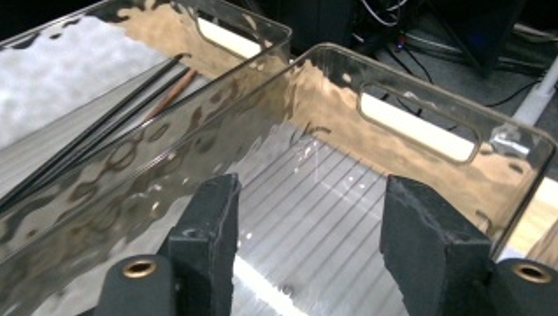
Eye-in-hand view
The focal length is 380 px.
(1) The spot at pixel <495, 118> — depth? A rough figure will do.
Solution: 8 inches
(2) Is it the spot at pixel <64, 118> or the spot at pixel <104, 208> that's farther from the camera?
Solution: The spot at pixel <64, 118>
(3) So which is further, the spot at pixel <325, 9> or the spot at pixel <125, 129>?
Solution: The spot at pixel <325, 9>
(4) the spot at pixel <316, 21> further than 20 inches from cam
Yes or no?
Solution: Yes
(5) Could you estimate how far the spot at pixel <60, 122> is from the camera? A rough figure will do.
Solution: 13 inches
